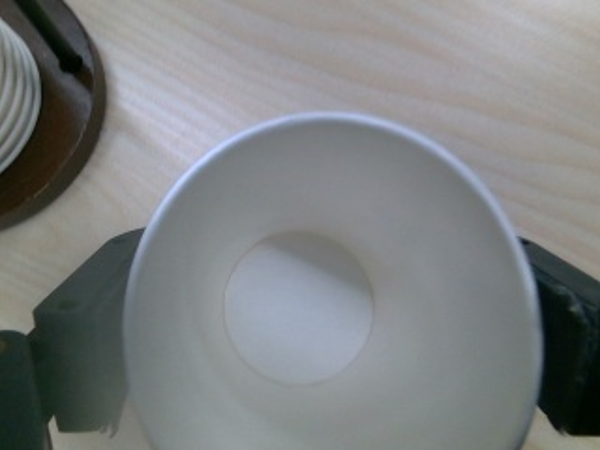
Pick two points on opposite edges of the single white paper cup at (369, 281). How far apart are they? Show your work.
Actual size ~ 7.4 cm
Edge pixels: (130, 281), (533, 281)
Size in pixels = 533 - 130 = 403 px
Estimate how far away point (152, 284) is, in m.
0.08
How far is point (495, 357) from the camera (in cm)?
7.8
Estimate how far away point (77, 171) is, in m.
0.15
